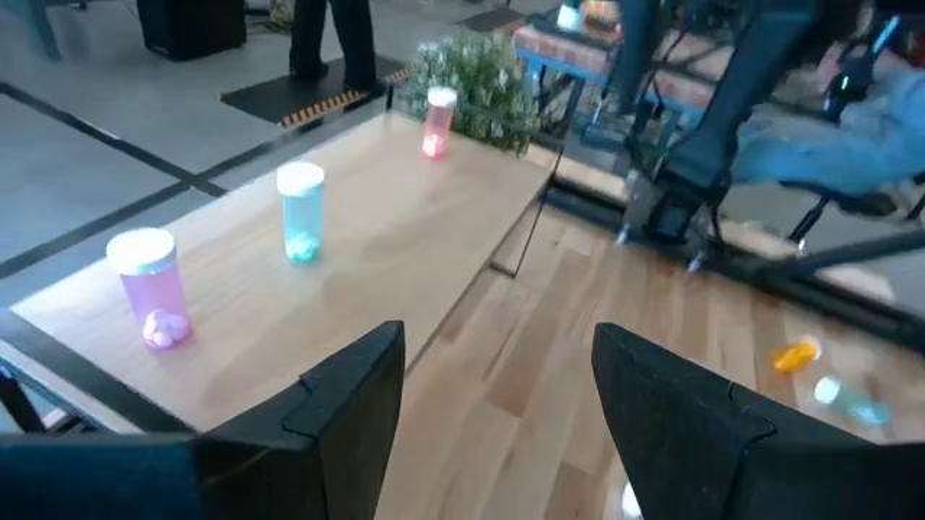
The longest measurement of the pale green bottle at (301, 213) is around 7 centimetres.
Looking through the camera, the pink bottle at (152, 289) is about 22 centimetres away.
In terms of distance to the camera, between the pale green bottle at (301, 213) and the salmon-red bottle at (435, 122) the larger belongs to the salmon-red bottle.
